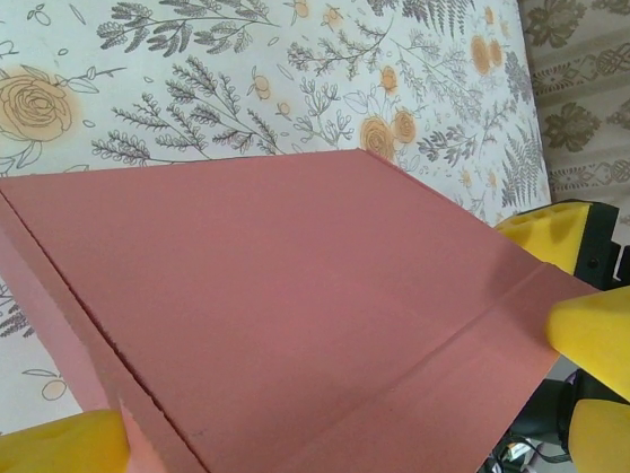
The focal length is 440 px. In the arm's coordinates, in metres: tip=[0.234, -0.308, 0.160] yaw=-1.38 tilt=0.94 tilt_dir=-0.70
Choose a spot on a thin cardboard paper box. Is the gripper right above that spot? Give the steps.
Thin cardboard paper box: at (313, 338)
Going straight down, the gripper lands at: (326, 420)
Offset right in the image ≈ 0.012 m (measured parallel to the ground, though from here the point appears left of the landing spot)
Offset up in the image ≈ 0.017 m
Image right, in the arm's axes = (cos(yaw), sin(yaw)) = (cos(-1.38), sin(-1.38)) = (0.190, -0.982)
Image up, in the arm's axes = (-sin(yaw), cos(yaw)) = (0.982, 0.190)
Move = offset right * image right + offset up * image up = 0.012 * (0.190, -0.982) + 0.017 * (0.982, 0.190) = (0.019, -0.009) m
Goal = tip + move = (0.234, -0.308) + (0.019, -0.009) = (0.253, -0.317) m
Length of the move = sqrt(0.019^2 + (-0.009)^2) = 0.021 m
Lined up (within 0.02 m)? 0.021 >= 0.02, so no
